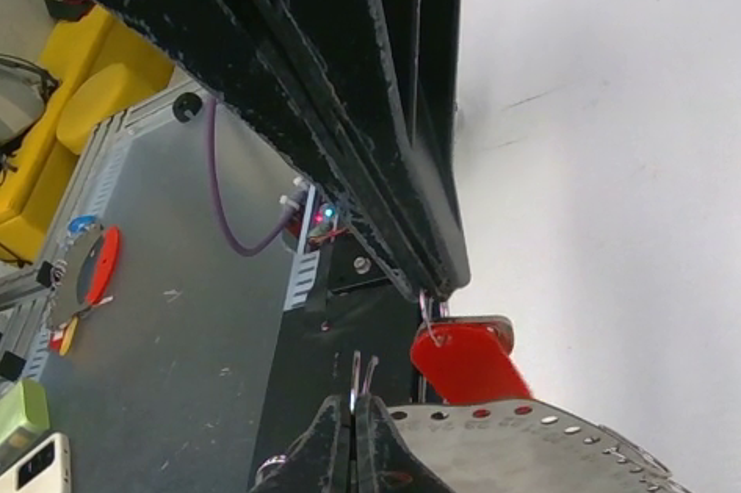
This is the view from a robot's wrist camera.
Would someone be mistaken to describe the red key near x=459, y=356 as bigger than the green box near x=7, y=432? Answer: Yes.
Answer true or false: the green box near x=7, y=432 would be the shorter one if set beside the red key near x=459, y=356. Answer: False.
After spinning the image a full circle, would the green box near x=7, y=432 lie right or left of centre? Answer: Left.
